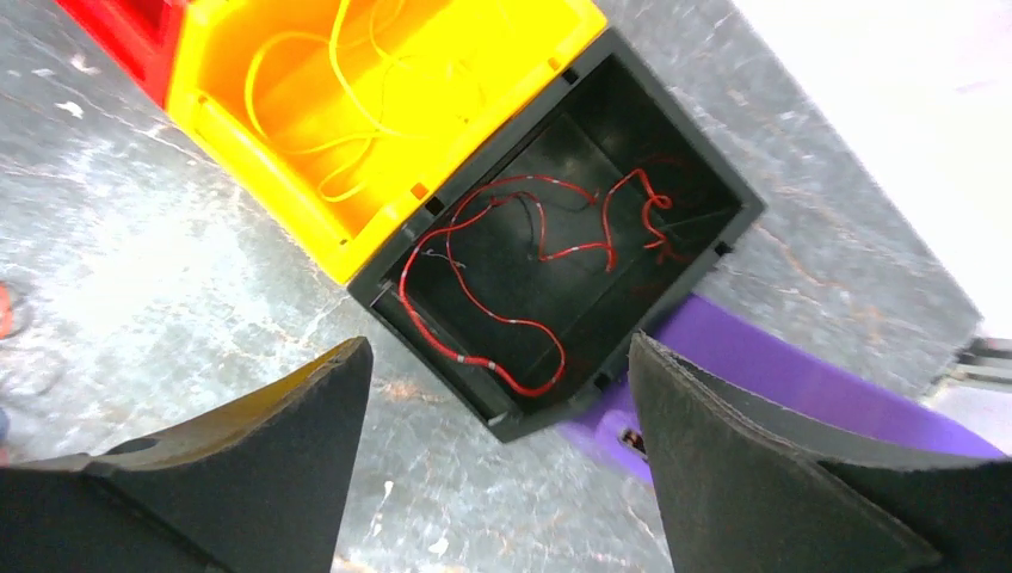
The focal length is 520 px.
### How long does the black bin located at (602, 125) measure from end to end?
A) 9 centimeters
B) 37 centimeters
C) 18 centimeters
D) 4 centimeters
C

### Does the black bin located at (602, 125) measure wider than 8 centimeters across?
A) Yes
B) No
A

### Give the 3D distance separating the yellow bin located at (359, 76) and the black bin located at (602, 125).
A) 59 centimeters
B) 14 centimeters
C) 29 centimeters
D) 7 centimeters
B

### From this vantage point, how far off is the yellow bin located at (359, 76)?
A) 30 centimeters
B) 58 centimeters
A

### Along the viewing direction, how far away is the black bin located at (602, 125)?
A) 103 centimeters
B) 30 centimeters
C) 56 centimeters
B

